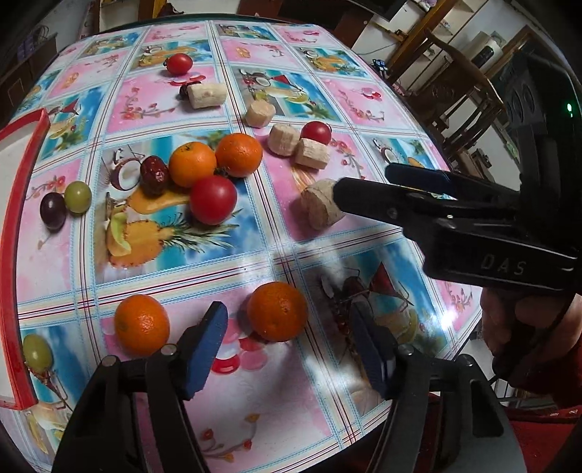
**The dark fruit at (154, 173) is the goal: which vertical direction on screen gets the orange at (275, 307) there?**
Up.

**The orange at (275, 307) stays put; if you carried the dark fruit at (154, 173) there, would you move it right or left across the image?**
Right.

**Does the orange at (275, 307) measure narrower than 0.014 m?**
No.

